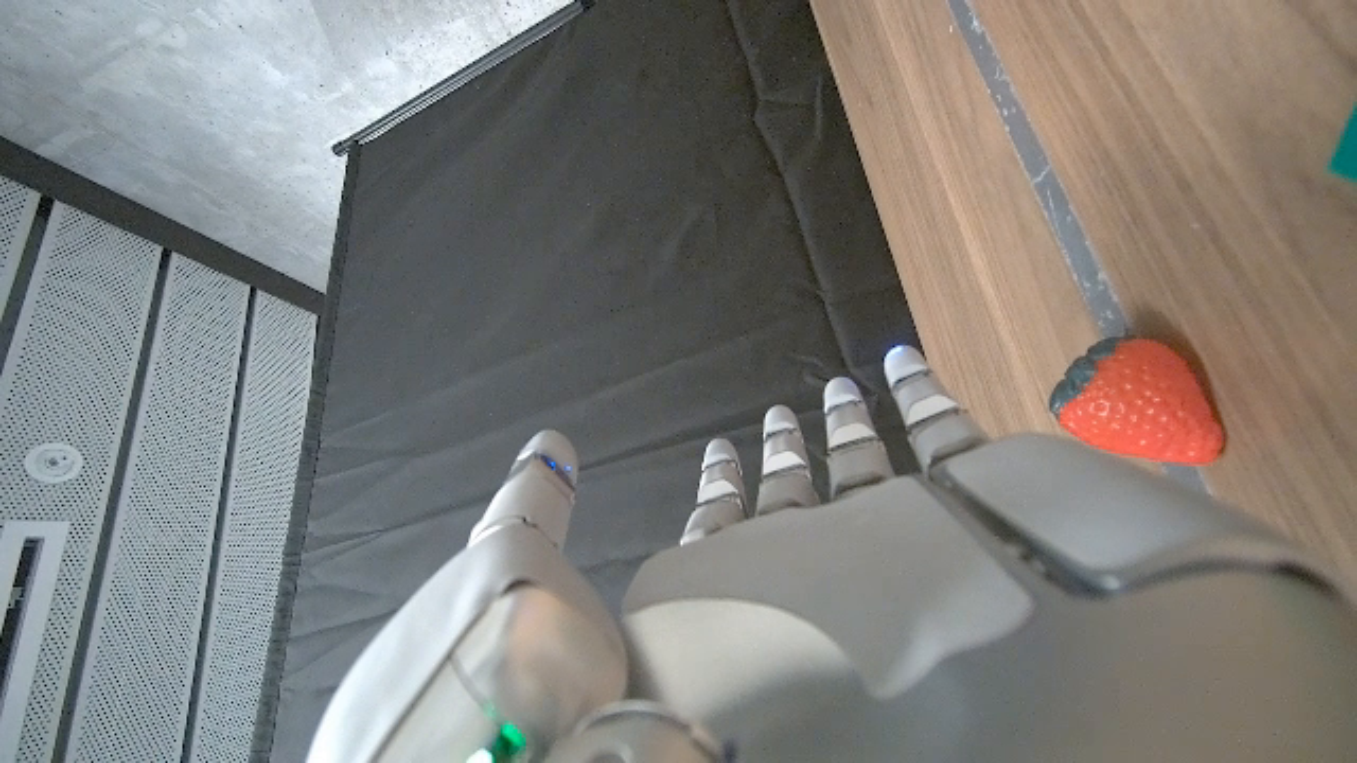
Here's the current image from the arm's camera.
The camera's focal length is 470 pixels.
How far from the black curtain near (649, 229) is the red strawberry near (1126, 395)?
54.0 cm
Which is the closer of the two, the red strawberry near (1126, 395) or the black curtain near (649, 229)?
The red strawberry
